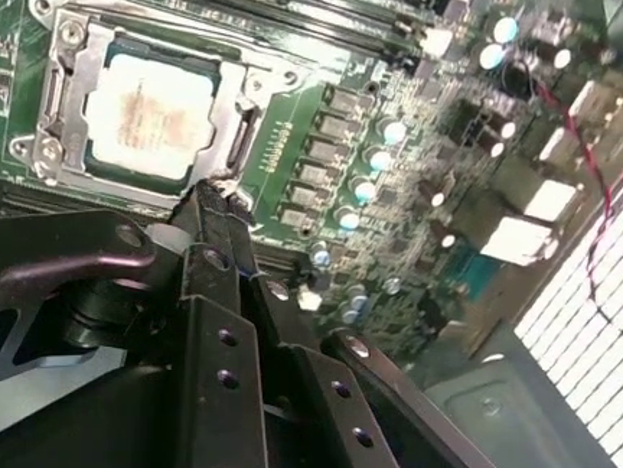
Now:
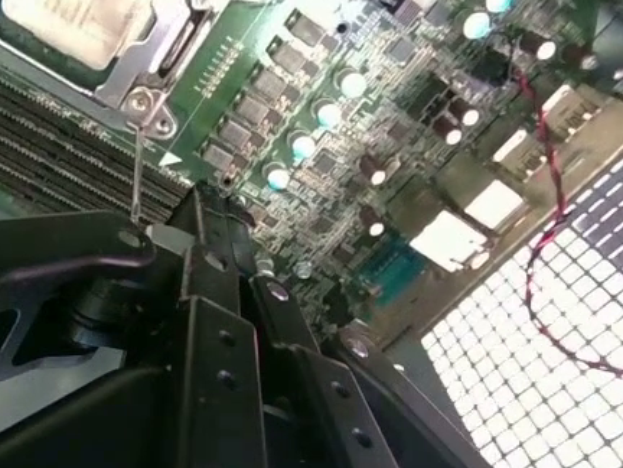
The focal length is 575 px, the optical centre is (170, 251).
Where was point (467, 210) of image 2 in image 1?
[527, 209]
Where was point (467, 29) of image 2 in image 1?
[484, 61]
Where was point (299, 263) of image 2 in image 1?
[387, 281]
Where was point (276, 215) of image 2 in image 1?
[355, 248]
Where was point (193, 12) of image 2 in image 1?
[244, 113]
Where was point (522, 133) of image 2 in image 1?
[560, 131]
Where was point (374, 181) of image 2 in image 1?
[434, 203]
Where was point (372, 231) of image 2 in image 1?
[445, 244]
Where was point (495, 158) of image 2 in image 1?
[541, 156]
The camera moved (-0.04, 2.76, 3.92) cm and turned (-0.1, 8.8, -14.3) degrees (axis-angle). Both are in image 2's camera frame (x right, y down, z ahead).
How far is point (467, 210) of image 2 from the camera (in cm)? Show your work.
In image 1: (527, 209)
Lens distortion: small
Without the rotation = (527, 209) rotated by (0.1, -8.8, 14.3) degrees = (415, 283)
Parallax in y = 283 − 210 = 73 px
Pixels from centre = 283 − 251 = 32 px
Depth = (focal length × move down − pixels from centre × move ahead) ÷ parallax = (575 × 2.76 − 32 × 3.92) ÷ 73 = (1587 − 125.44) ÷ 73 = 1461.56 ÷ 73 = 20.0 cm
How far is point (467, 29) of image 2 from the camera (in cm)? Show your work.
In image 1: (484, 61)
Lens distortion: small
Without the rotation = (484, 61) rotated by (0.1, -8.8, 14.3) degrees = (412, 141)
Parallax in y = 141 − 29 = 112 px
Pixels from centre = 141 − 251 = -110 px
Depth = (focal length × move down − pixels from centre × move ahead) ÷ parallax = (575 × 2.76 − (-110) × 3.92) ÷ 112 = (1587 − (-431.2)) ÷ 112 = 2018.2 ÷ 112 = 18.0 cm
